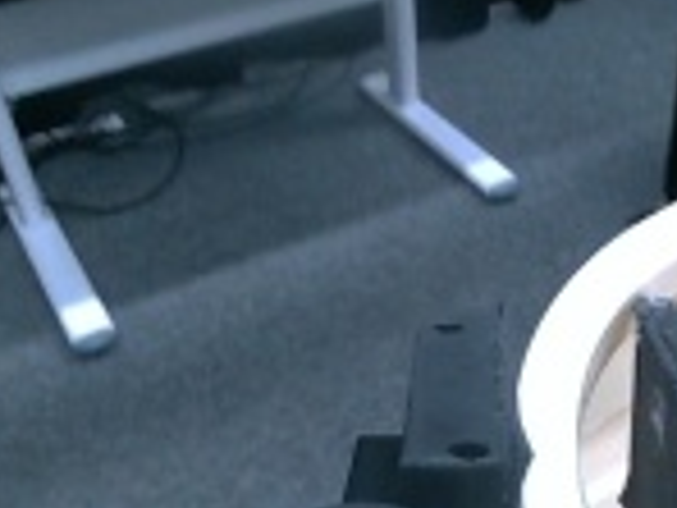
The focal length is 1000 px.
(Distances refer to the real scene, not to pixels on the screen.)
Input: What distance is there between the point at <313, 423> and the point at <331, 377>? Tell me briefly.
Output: Roughly 0.09 meters.
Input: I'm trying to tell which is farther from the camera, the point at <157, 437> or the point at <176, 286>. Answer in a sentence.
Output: I think the point at <176, 286>.
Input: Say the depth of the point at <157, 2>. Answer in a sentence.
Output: The point at <157, 2> sits about 1.74 meters away.
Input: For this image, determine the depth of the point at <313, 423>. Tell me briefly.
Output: Approximately 1.39 meters.
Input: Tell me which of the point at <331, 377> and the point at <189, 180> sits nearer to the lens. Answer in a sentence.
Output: I'd say the point at <331, 377>.
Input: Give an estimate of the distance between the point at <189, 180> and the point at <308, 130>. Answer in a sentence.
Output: The distance is about 0.27 meters.
